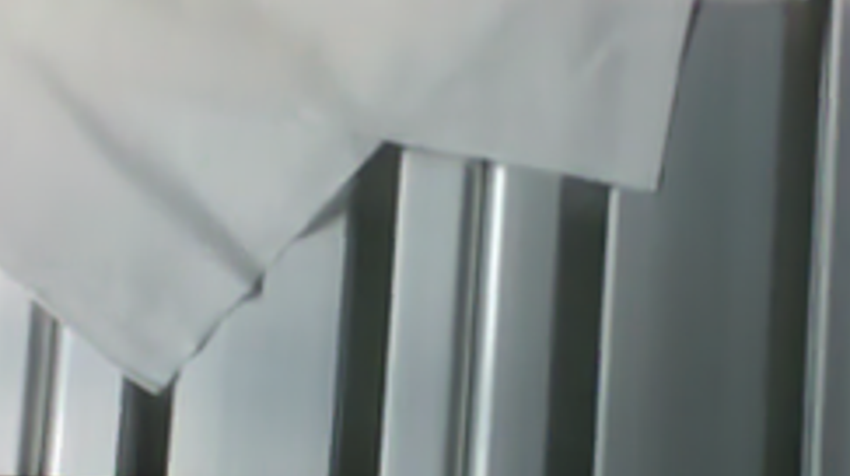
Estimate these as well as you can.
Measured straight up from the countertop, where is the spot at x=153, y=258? 0.0 cm
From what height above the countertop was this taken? 29.1 cm
